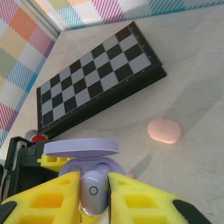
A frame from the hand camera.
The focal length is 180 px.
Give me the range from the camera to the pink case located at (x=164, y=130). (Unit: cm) About 33.5 centimetres.
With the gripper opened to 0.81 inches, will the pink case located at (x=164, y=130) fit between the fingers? No.
